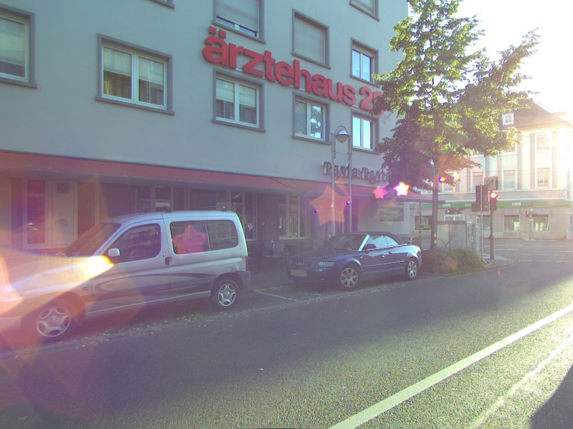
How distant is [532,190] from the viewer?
122ft

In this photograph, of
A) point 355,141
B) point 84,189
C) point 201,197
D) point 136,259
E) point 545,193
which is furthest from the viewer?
point 545,193

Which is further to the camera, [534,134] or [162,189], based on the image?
[534,134]

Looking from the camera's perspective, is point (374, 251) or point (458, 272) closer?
point (374, 251)

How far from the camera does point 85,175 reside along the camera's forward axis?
282 inches

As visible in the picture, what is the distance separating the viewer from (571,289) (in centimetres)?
803

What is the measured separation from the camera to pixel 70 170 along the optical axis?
7.11 m

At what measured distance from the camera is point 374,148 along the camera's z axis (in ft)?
46.3

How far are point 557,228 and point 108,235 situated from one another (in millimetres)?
43154

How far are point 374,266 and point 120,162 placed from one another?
7.13m

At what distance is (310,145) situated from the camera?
1402 centimetres

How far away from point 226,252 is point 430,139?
9570 millimetres

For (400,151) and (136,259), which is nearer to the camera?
(136,259)

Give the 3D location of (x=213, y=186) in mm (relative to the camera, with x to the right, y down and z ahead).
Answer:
(-1907, -702, 9128)

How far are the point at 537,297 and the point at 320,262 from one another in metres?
4.37

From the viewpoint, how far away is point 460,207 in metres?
40.4

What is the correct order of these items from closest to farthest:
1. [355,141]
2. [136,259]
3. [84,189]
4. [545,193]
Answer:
[136,259], [84,189], [355,141], [545,193]

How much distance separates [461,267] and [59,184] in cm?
1201

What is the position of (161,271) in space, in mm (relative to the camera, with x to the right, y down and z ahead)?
(-1977, 865, 5521)

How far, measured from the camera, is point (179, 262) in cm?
575

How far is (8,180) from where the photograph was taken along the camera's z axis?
7.90 metres

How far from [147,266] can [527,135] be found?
42993mm

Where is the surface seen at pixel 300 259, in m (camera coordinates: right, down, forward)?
(0.33, 1.03, 8.42)
